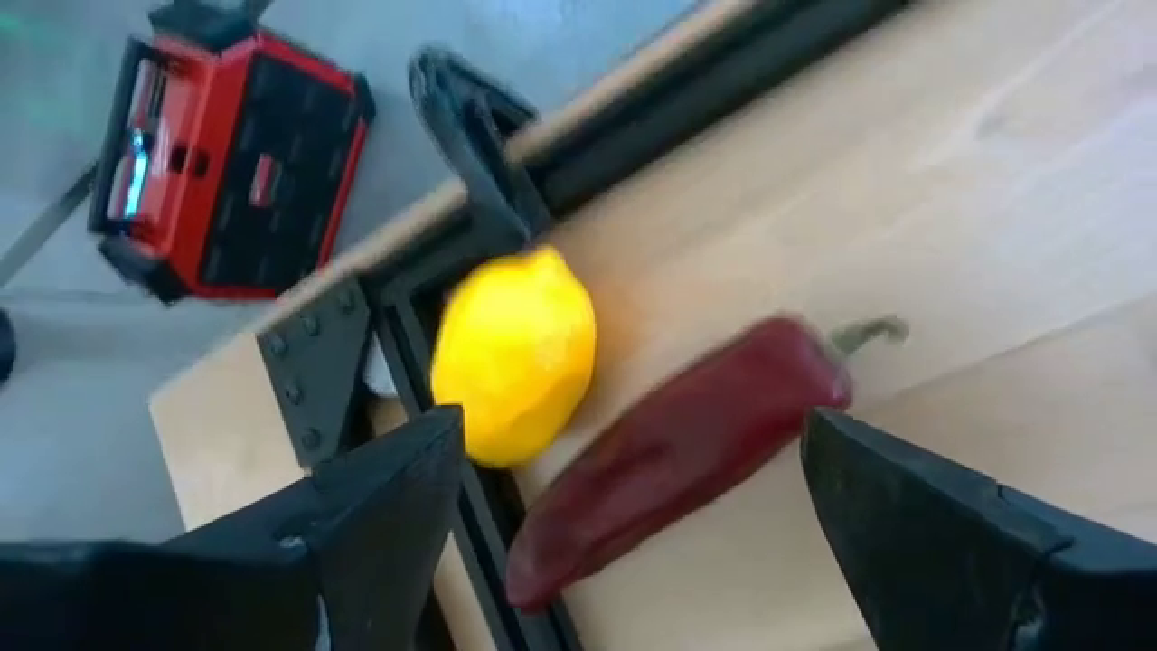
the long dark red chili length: 132 mm
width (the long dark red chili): 33 mm
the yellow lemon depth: 165 mm
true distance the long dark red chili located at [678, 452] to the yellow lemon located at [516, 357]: 52 mm
